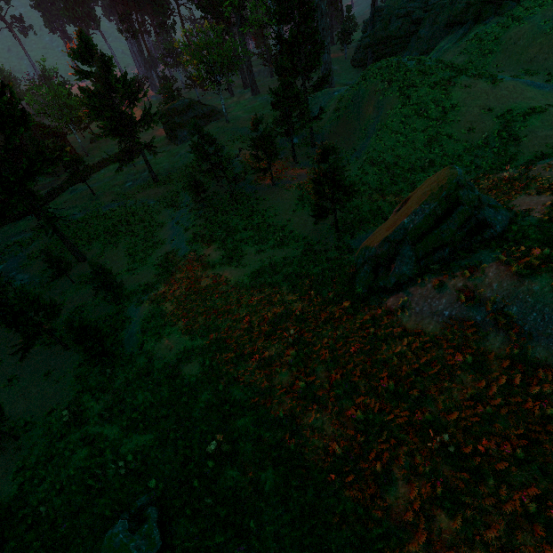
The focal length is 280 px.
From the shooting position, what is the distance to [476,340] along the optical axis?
29.4 ft

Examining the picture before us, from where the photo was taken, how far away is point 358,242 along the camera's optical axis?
1728 cm

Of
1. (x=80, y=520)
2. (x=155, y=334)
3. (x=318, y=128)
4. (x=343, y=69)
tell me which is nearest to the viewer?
(x=80, y=520)

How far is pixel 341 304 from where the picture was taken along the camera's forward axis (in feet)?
42.5

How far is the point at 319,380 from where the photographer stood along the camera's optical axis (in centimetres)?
997

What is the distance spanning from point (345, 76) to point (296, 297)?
4688 cm

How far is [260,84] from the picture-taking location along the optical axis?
5233 cm

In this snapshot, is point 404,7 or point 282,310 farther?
point 404,7

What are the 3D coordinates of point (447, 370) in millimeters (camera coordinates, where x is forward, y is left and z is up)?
(8726, -5295, -2904)

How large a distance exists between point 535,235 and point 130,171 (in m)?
42.7

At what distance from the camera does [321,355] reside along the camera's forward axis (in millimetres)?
10730

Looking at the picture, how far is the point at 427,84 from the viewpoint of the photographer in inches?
889

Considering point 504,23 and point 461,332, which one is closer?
point 461,332

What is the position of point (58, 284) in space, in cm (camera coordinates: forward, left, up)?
(2457, 1870, -73)

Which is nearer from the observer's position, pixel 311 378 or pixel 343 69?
pixel 311 378

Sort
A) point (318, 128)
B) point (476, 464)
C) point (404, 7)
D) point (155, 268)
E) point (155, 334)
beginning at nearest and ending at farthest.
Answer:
point (476, 464)
point (155, 334)
point (155, 268)
point (318, 128)
point (404, 7)

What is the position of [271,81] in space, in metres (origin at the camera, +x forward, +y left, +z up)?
(51.37, 0.86, 35.05)

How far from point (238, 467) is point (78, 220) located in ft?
105

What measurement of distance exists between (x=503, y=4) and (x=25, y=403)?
152ft

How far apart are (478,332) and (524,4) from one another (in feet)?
106

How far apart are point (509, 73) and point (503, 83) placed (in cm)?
443

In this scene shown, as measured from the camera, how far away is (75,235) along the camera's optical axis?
29.3 meters

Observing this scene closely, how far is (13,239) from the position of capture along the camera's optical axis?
29762mm
